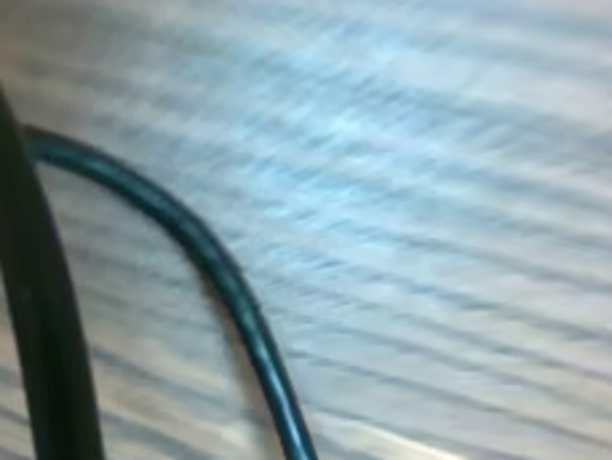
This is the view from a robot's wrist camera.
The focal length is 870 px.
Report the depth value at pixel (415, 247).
Somewhere near 0.150 m.
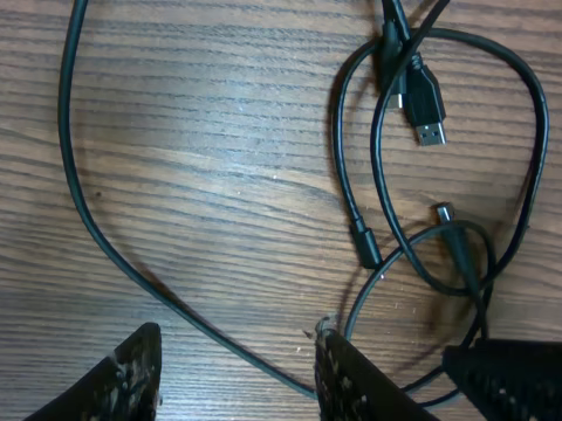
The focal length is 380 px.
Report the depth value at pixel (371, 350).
Somewhere near 0.221 m.
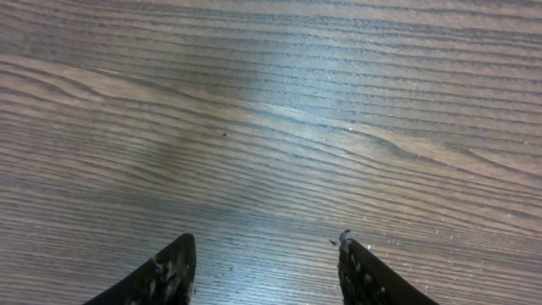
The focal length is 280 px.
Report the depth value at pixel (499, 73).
Somewhere near 0.190 m.
